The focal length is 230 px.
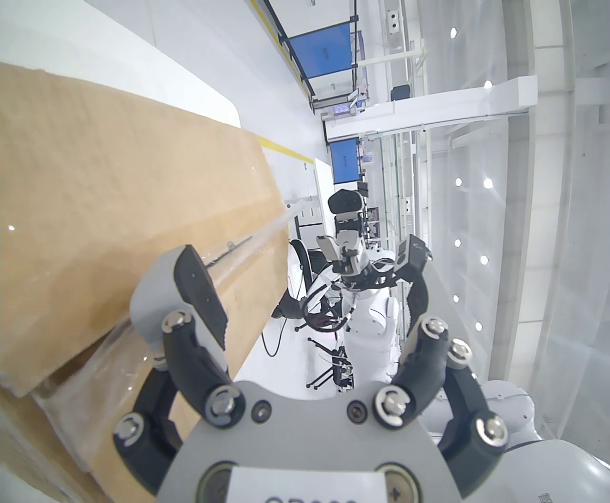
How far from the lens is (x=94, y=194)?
0.101 meters

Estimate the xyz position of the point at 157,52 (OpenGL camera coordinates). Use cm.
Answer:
(-24.8, 32.0, -33.9)

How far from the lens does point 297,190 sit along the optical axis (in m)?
3.541

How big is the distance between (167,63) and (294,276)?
1.751 meters

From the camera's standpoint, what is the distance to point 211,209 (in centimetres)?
18.8

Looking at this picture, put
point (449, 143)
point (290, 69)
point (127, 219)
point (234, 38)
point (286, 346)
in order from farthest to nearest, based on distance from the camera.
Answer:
1. point (449, 143)
2. point (290, 69)
3. point (286, 346)
4. point (234, 38)
5. point (127, 219)

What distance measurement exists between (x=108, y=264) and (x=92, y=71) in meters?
0.307

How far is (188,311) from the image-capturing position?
0.076 m

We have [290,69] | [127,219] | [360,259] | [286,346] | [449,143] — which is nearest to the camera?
[127,219]

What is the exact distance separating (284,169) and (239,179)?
298.5 centimetres

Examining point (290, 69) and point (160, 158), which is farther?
point (290, 69)

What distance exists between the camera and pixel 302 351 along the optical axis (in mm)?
3038

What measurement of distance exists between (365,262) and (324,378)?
142.48 inches

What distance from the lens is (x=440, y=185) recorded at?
6394 mm

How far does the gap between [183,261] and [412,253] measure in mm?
303

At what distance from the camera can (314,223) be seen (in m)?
3.203

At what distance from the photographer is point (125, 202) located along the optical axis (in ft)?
0.381

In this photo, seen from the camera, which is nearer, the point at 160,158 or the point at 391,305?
the point at 160,158

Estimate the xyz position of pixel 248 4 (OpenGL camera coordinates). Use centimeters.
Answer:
(-65.3, 256.0, -217.9)

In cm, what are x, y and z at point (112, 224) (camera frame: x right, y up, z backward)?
(-9.9, 1.4, -10.9)

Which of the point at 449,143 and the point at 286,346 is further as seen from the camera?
the point at 449,143

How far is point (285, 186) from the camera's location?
303.6 cm

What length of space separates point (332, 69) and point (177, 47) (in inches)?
157.86
